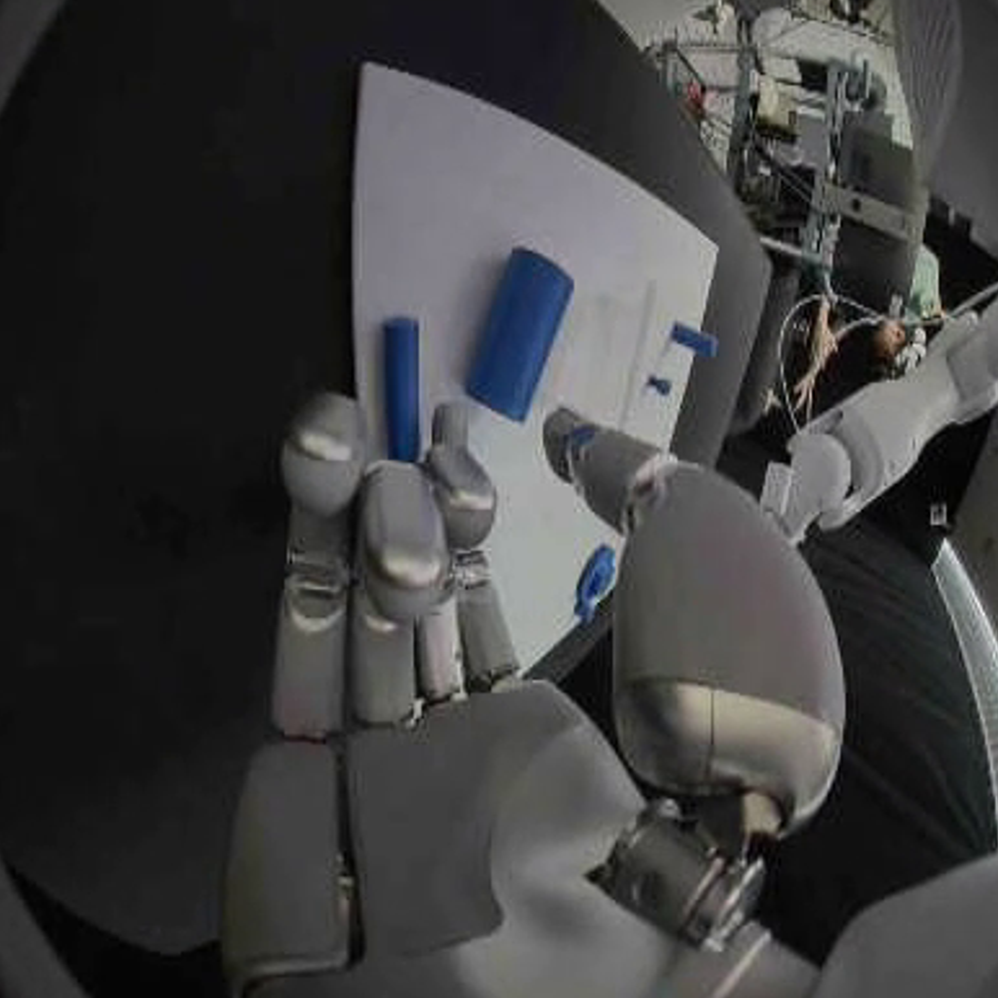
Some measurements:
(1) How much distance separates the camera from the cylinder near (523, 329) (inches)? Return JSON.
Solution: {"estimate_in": 5.9}
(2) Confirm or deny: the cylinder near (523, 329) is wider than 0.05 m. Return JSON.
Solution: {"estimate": false}
